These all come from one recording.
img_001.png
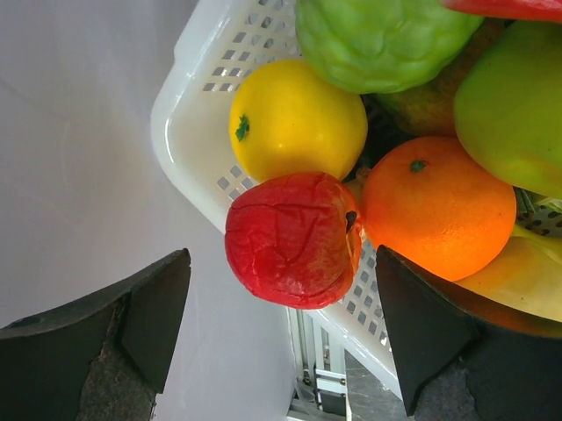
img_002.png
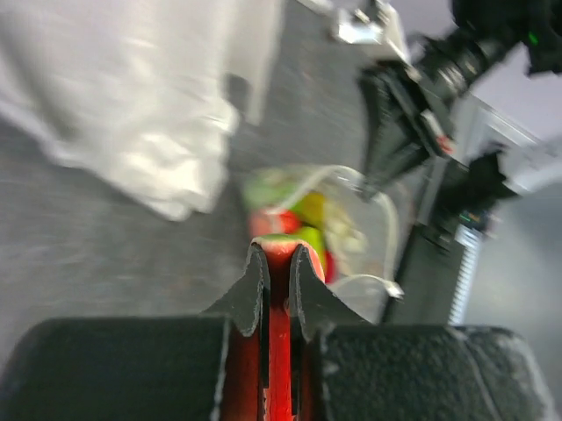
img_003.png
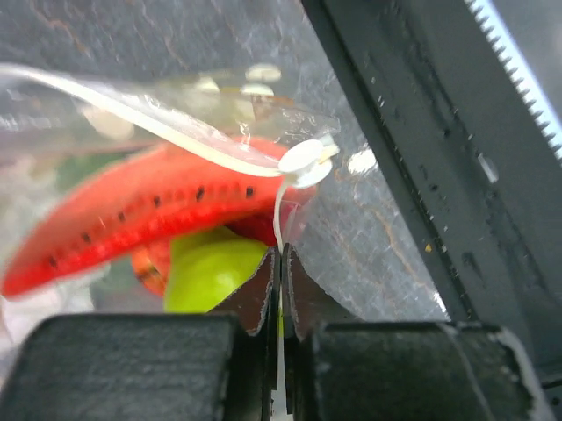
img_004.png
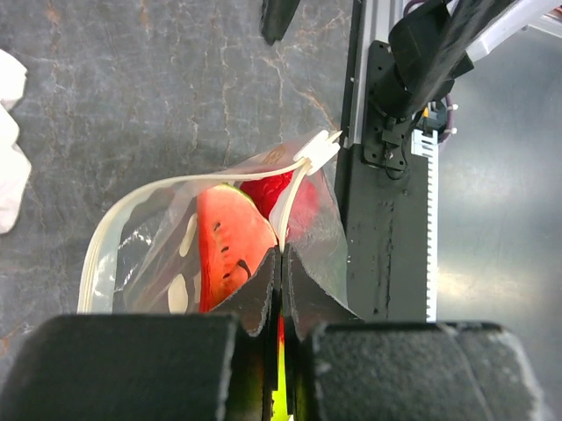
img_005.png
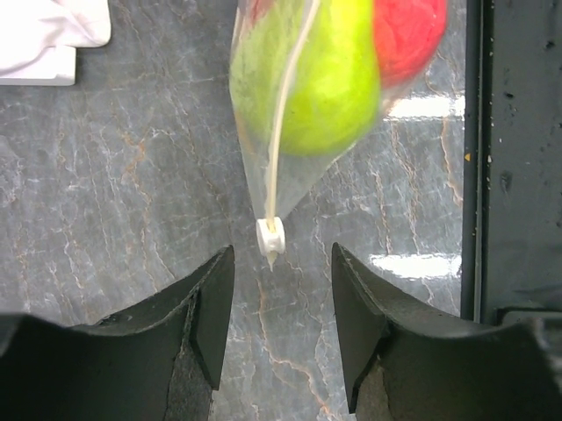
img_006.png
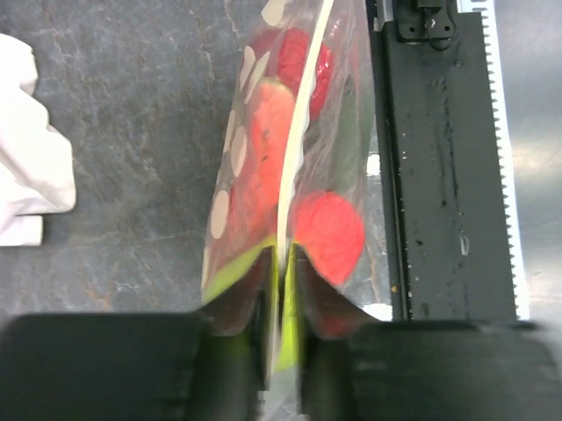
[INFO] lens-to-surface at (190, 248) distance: 36 cm
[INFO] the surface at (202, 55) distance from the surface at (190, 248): 21 cm
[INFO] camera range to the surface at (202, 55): 38 cm
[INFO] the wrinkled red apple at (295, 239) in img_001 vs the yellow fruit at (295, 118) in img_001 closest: the wrinkled red apple
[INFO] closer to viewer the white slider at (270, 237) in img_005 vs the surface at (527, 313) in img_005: the white slider at (270, 237) in img_005
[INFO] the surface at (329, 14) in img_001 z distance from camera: 12 cm
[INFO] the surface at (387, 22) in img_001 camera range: 11 cm
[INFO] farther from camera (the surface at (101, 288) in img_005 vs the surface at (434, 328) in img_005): the surface at (101, 288) in img_005
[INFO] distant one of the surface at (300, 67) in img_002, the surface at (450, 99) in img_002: the surface at (300, 67) in img_002
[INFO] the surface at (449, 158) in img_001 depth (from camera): 16 cm
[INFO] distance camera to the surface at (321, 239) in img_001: 14 cm
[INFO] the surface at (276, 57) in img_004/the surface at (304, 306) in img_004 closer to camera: the surface at (304, 306) in img_004
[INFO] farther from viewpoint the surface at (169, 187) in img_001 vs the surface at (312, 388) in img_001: the surface at (312, 388) in img_001
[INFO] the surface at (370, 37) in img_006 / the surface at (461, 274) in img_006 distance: 29 cm
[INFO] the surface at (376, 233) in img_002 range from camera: 61 cm
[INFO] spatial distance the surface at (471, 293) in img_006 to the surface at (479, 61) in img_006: 26 cm
